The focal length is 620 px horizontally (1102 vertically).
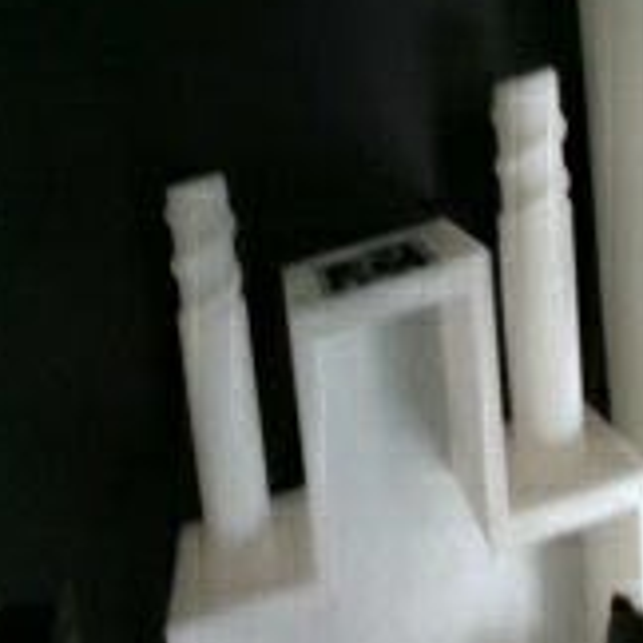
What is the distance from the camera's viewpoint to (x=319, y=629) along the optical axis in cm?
16.1

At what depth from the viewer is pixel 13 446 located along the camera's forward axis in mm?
147

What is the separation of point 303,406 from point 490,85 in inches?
2.56

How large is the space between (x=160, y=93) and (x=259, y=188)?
1.00 inches

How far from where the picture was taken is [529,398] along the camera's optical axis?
141 millimetres

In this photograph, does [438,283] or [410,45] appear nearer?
[438,283]

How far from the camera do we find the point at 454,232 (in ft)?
0.463

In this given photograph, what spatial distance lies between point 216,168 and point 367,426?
51 mm

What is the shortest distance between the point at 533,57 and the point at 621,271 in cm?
3.5

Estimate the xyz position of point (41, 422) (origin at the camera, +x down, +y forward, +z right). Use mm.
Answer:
(14, 147, -66)

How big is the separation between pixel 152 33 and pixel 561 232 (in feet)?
0.304

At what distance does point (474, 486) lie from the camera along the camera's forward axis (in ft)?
0.456

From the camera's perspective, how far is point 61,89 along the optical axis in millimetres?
139

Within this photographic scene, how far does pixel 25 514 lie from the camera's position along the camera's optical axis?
5.87 inches

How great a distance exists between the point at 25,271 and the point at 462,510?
0.111 m

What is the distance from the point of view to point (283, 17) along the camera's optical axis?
143mm

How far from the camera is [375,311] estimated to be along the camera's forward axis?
12.3 cm

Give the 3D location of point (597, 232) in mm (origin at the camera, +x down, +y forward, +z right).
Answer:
(-12, 155, 67)

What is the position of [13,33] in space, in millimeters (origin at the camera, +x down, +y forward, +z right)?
(-36, 137, -68)

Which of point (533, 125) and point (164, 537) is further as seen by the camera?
point (164, 537)
